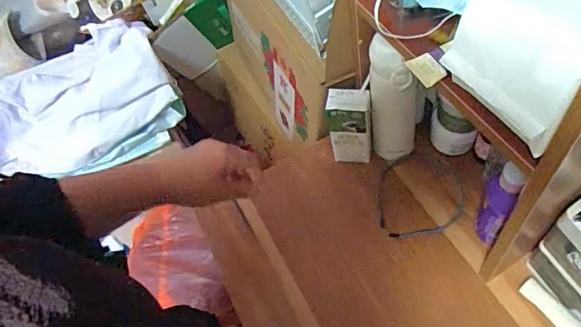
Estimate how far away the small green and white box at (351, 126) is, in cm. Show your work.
Endpoints: (348, 89), (348, 162)
True size ~ 10.6 cm
Apparent size = 162 - 89 = 73 px
Focal length ~ 430 px
Depth = focal length * true size / apparent size = 430 * 10.6 / 73 = 62.4 cm
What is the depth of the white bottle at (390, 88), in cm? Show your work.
Endpoints: (380, 34), (388, 160)
True size ~ 17.3 cm
Apparent size = sqrt((388 - 380)**2 + (160 - 34)**2) = 126 px
Depth = focal length * true size / apparent size = 430 * 17.3 / 126 = 59.0 cm
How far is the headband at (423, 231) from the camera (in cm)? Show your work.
Endpoints: (377, 195), (465, 195)
True size ~ 12.9 cm
Apparent size = 465 - 377 = 88 px
Depth = focal length * true size / apparent size = 430 * 12.9 / 88 = 63.0 cm
